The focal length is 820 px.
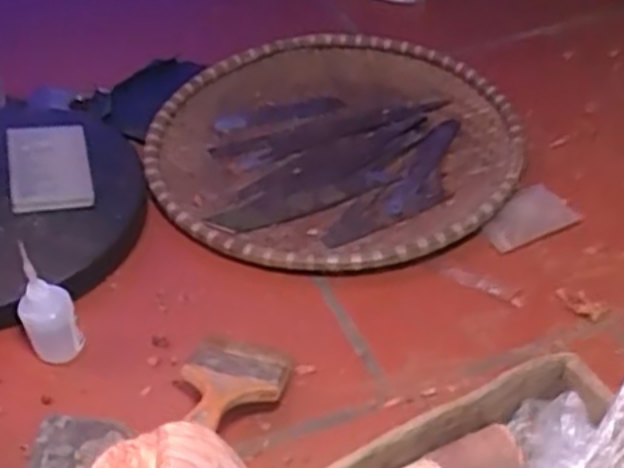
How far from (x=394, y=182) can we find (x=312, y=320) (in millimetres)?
168

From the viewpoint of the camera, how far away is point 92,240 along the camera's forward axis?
0.649 metres

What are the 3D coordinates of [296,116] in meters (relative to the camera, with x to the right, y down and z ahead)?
(-0.015, -0.115, 0.806)

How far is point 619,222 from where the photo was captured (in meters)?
0.688

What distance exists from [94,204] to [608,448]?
0.435 m

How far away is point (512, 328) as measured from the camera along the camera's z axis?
609mm

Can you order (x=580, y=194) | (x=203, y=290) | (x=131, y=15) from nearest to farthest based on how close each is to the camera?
(x=203, y=290) → (x=580, y=194) → (x=131, y=15)

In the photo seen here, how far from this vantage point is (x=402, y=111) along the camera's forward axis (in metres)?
0.796

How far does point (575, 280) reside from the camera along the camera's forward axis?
0.638 metres

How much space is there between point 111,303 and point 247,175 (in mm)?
178

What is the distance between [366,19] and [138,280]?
494 millimetres

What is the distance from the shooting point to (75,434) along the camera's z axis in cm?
47.0

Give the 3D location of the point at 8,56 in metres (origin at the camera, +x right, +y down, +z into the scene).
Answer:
(-0.372, -0.217, 1.012)

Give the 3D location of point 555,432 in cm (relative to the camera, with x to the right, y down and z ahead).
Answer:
(12.8, 10.5, 42.6)

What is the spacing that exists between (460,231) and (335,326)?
0.131 m

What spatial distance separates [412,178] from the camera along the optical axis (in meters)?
0.725

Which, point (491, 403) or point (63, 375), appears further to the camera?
point (63, 375)

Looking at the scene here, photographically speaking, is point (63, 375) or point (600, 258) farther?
point (600, 258)

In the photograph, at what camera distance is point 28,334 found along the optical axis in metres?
0.581

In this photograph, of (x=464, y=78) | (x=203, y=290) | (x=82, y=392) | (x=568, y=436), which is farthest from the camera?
(x=464, y=78)

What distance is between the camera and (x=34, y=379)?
0.584 meters

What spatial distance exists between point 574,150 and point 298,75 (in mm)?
285

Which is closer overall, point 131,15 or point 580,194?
point 580,194
